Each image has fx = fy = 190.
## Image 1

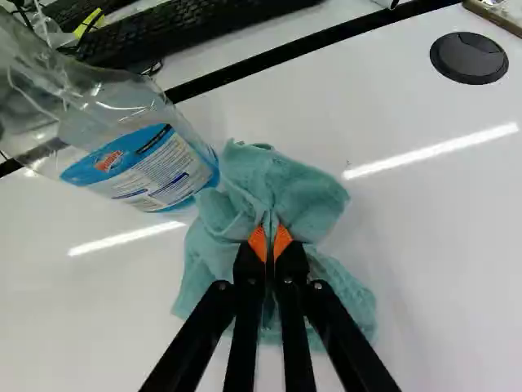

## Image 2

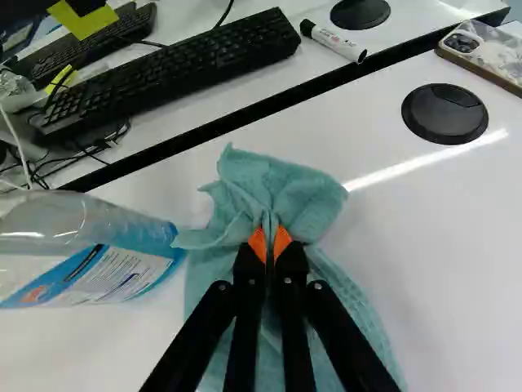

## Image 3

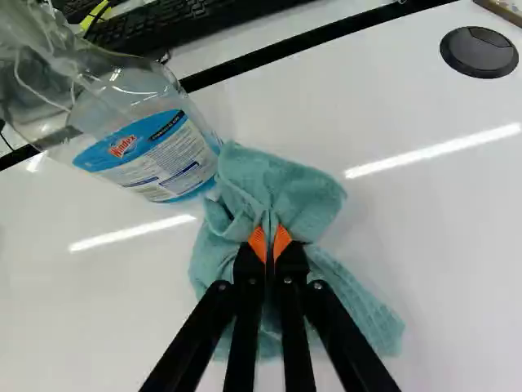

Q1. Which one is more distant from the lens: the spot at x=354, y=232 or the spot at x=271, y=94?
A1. spot at x=271, y=94

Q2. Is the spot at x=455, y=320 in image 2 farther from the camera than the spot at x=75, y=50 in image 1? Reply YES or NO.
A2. NO

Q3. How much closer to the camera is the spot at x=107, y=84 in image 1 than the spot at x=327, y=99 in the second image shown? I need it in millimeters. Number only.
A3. 135

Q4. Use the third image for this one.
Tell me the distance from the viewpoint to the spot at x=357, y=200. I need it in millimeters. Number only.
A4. 207

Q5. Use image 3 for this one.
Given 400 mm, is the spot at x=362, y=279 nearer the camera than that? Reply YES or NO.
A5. YES

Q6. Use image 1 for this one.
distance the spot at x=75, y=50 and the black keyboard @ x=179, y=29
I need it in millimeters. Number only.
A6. 214

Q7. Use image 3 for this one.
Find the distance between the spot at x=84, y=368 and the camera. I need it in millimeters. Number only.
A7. 206

